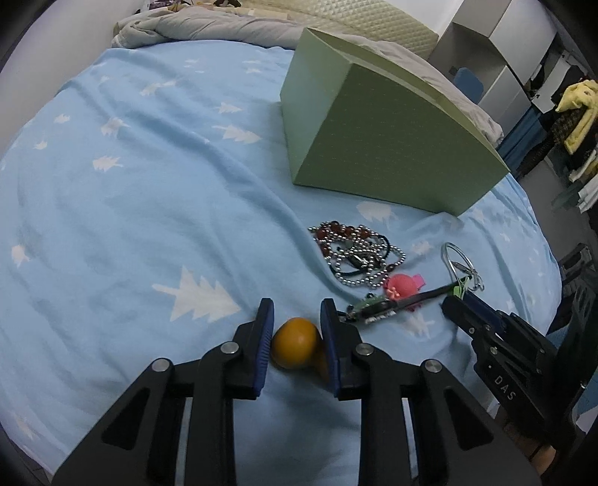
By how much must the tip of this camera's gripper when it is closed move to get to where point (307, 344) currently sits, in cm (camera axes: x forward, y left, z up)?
(-3.2, -0.5, -1.0)

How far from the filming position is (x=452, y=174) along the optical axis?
181mm

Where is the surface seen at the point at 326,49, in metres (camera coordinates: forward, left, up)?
(0.119, -0.022, 0.141)

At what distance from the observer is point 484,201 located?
13.14 inches

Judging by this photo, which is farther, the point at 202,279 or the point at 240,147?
the point at 240,147

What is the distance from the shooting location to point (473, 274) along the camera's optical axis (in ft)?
0.666

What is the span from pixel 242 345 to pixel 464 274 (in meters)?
0.231

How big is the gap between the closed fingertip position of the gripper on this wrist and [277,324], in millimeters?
17

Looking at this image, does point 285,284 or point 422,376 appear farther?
point 285,284

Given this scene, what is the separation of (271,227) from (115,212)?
0.366ft

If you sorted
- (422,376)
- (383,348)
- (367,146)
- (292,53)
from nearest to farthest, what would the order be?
(422,376) < (383,348) < (367,146) < (292,53)

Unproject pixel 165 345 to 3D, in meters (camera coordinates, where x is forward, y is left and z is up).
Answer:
(0.093, 0.065, -0.049)

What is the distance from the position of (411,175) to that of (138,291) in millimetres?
222

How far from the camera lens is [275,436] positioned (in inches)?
3.34

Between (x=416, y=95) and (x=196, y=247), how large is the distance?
0.566ft

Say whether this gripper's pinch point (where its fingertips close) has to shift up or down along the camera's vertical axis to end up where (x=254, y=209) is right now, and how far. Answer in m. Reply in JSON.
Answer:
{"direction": "up", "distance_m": 0.060}

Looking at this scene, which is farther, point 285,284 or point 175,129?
point 175,129

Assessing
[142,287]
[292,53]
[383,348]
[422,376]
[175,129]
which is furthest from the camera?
[292,53]

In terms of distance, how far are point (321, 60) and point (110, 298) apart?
20.8 centimetres

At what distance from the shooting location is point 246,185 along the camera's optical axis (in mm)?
160

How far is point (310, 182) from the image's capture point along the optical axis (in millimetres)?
179

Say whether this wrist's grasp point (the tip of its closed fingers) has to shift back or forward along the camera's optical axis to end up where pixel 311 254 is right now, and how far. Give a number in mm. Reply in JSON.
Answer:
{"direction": "forward", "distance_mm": 19}

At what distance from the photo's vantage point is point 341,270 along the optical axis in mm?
154

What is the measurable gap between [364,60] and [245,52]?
31.4cm

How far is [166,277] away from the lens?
0.368ft

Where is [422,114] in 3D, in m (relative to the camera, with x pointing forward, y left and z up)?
(0.126, -0.090, 0.094)

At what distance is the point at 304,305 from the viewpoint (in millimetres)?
132
